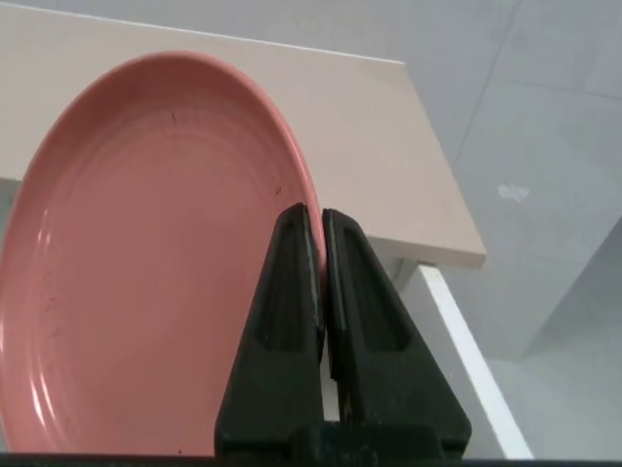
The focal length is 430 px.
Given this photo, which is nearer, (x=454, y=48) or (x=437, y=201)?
(x=437, y=201)

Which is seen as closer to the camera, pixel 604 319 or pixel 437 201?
pixel 437 201

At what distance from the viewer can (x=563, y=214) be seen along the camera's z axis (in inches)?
38.27

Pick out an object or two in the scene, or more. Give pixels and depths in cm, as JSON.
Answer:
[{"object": "plate", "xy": [144, 260], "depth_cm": 17.7}]

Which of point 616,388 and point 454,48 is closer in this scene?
point 454,48

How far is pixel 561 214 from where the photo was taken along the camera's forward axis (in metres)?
0.972

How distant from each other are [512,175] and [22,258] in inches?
36.48

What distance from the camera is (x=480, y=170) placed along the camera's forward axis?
91.7cm

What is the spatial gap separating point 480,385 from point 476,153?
0.714m

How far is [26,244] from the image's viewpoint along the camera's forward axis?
0.647ft

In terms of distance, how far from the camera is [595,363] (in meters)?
1.318

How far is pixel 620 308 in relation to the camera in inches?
59.32

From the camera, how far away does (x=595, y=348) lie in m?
1.362

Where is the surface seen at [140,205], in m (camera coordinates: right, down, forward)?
(-0.074, -0.012, 0.180)

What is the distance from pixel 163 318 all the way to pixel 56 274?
0.231ft

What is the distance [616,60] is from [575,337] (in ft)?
3.054

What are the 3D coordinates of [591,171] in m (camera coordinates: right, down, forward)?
(0.578, -0.127, 0.906)

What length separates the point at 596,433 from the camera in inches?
44.80
